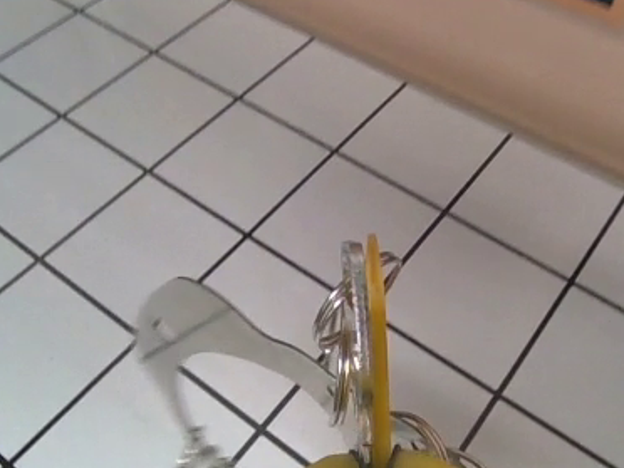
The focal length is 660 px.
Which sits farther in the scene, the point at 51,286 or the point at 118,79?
the point at 118,79

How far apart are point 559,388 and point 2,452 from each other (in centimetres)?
32.4

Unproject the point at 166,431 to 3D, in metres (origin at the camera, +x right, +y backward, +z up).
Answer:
(-0.083, -0.384, -0.114)

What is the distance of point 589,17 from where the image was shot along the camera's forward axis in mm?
439

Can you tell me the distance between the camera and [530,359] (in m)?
0.40

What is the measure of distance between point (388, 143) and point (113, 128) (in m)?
0.22

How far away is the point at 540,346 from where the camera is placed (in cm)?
40.5

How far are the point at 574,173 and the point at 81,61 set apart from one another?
1.386 feet

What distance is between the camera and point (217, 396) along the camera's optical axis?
1.300 ft

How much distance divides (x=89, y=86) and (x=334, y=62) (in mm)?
206

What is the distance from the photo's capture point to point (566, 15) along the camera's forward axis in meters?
0.45

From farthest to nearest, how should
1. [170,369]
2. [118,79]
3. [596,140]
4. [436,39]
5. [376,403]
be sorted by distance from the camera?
[118,79] → [436,39] → [596,140] → [170,369] → [376,403]

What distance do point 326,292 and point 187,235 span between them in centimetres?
10.8

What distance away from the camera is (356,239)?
0.46 metres

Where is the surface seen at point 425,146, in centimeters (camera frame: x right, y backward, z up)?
(8.9, -51.2, 6.8)

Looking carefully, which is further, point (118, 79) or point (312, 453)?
point (118, 79)

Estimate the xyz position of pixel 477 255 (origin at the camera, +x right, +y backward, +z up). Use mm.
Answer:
(114, -449, -15)

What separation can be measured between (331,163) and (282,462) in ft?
0.75

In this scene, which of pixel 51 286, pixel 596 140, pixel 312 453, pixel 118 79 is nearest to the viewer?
pixel 312 453

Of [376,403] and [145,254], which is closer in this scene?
[376,403]

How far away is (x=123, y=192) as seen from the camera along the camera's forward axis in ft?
1.63

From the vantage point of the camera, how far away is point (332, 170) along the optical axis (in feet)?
1.65

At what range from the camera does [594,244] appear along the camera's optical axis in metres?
0.45
